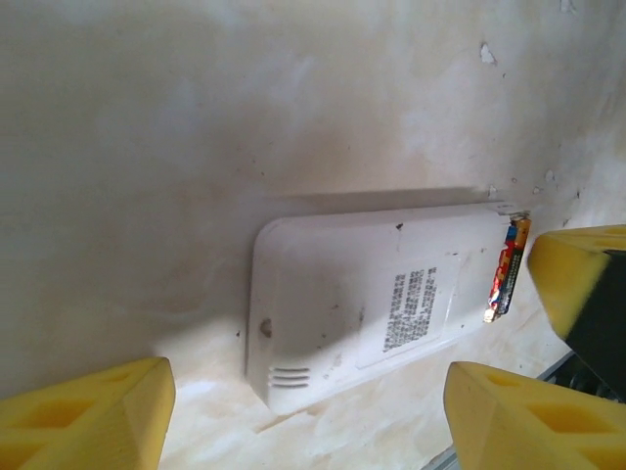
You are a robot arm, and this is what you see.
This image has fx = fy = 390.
A curtain drawn across the picture starting from the right side would cover which first, the battery @ (x=506, y=269) or the white remote control? Format: JSON
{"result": "the battery"}
Which of the battery @ (x=506, y=269) or the white remote control could a straight wire from the camera reach only using the longer length? Format: JSON
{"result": "the battery"}
If the battery @ (x=506, y=269) tows the white remote control behind it, which way is the pair heading in the image, right or left? Format: JSON
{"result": "right"}
Using a heat-style depth colormap where near is light and far is dark, would the white remote control or the battery @ (x=506, y=269) be the darker patch? Answer the battery @ (x=506, y=269) or the white remote control. Format: JSON
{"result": "the battery"}
